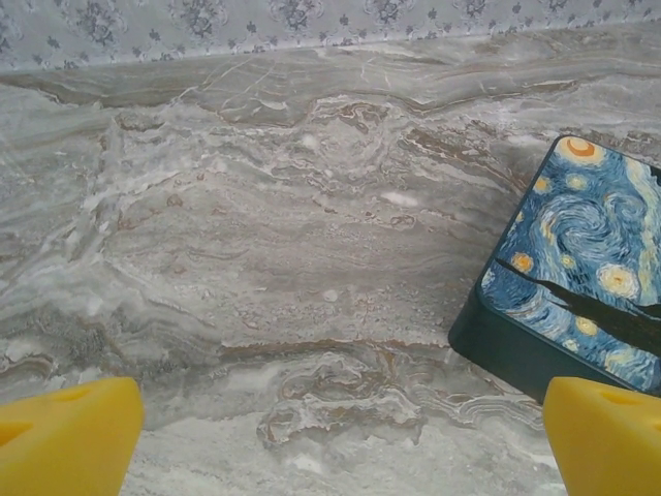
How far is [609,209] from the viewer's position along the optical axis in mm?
263

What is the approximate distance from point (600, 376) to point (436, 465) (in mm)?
108

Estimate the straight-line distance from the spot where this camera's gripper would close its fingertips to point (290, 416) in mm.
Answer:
186

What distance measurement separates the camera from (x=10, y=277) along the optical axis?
315 mm

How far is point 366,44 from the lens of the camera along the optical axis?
0.51 meters

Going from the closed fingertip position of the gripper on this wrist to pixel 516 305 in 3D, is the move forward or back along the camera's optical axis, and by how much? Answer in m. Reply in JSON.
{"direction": "forward", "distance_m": 0.130}

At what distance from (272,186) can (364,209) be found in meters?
0.09

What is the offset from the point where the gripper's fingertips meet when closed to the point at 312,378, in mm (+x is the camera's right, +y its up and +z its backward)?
(-17, -53, -182)

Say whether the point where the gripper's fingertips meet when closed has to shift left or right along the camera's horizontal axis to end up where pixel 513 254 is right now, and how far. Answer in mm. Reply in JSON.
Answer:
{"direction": "right", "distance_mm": 105}

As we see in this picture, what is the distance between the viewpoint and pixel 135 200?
1.180 feet

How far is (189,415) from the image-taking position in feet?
0.85

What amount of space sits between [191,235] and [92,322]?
98 millimetres

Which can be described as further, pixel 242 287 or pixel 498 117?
pixel 498 117

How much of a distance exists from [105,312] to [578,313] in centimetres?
31.5

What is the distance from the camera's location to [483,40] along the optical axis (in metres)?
0.52

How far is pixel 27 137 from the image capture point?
40.5 centimetres

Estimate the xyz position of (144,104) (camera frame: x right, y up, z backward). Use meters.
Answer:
(-0.207, 0.155, -0.435)

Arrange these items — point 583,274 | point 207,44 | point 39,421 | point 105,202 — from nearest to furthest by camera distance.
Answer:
point 39,421, point 583,274, point 105,202, point 207,44

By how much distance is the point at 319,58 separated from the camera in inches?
19.16

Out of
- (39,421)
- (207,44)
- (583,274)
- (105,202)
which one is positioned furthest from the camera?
(207,44)

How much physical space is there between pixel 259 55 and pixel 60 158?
0.25m

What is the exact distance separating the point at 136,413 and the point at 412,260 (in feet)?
0.85

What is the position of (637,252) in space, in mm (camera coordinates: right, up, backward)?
(184, -2, -244)

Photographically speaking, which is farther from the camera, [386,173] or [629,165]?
[386,173]

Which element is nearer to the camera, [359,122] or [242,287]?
[242,287]

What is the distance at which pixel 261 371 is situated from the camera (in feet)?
0.91

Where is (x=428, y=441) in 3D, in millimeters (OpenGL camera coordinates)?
(58, -121, -253)
